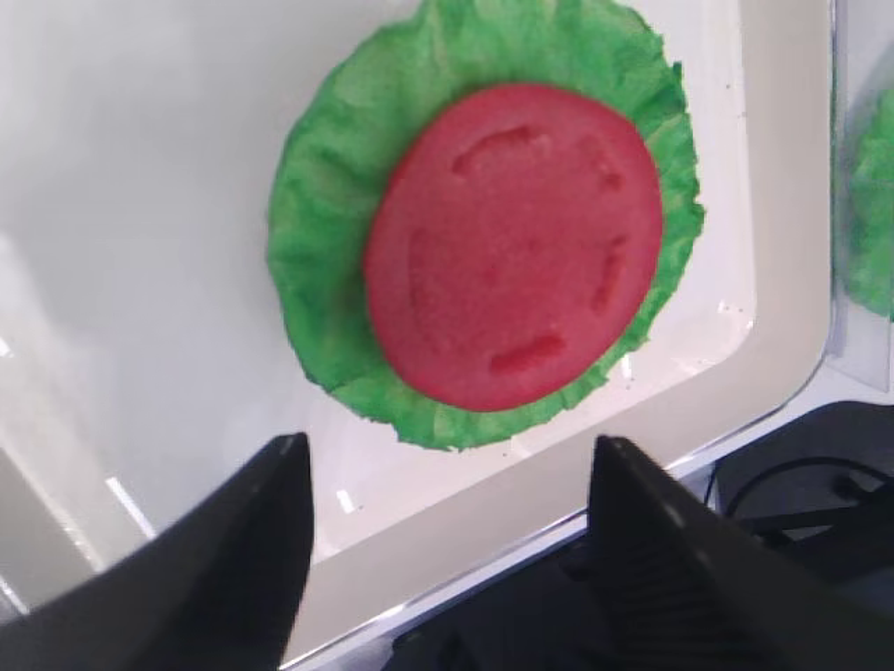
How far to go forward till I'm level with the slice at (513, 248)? ~59mm.
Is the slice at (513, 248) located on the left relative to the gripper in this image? No.
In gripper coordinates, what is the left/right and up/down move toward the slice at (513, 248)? 16mm to the right; 22mm up.
